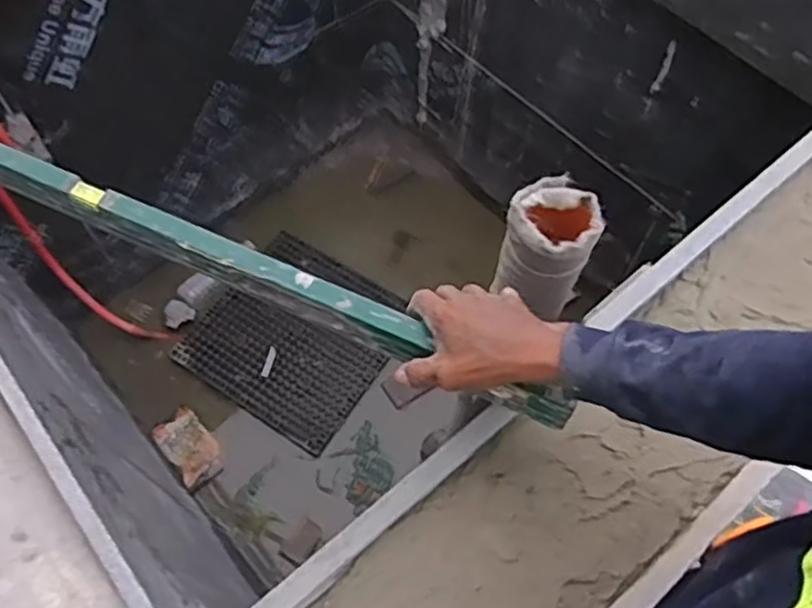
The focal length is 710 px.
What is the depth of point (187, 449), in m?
1.85
